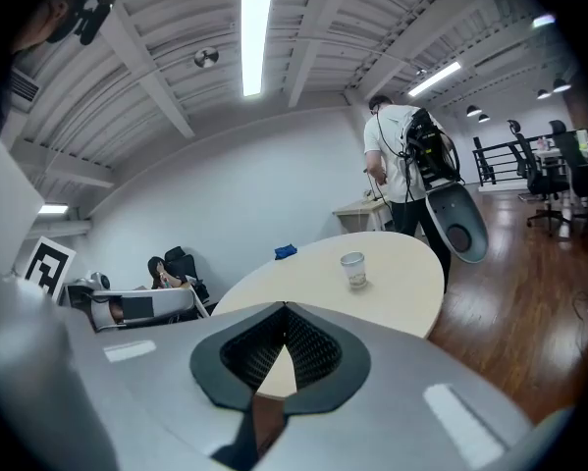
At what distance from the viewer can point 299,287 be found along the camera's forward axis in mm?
546

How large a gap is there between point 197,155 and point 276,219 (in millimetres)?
1499

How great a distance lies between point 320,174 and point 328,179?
0.486 ft

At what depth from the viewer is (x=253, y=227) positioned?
205.2 centimetres

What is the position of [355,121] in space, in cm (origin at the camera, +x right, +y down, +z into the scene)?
(113.3, -206.1, 217.6)

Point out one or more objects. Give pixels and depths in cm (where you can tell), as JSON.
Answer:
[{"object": "cup", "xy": [354, 268], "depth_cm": 39.9}, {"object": "bin", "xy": [460, 223]}]

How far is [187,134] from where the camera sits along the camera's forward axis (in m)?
1.549

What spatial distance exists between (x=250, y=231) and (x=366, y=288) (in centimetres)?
186.2

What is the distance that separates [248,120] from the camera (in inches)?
71.06

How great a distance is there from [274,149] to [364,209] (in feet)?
4.970

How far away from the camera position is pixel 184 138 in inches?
64.13

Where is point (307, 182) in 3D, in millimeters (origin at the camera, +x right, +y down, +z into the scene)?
(209, -804, 2146)

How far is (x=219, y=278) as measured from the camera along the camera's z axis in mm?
2013

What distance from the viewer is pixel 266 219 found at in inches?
81.81

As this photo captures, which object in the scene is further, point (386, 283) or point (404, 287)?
point (386, 283)

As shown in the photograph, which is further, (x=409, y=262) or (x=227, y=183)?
(x=227, y=183)

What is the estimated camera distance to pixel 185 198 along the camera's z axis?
1.776 m
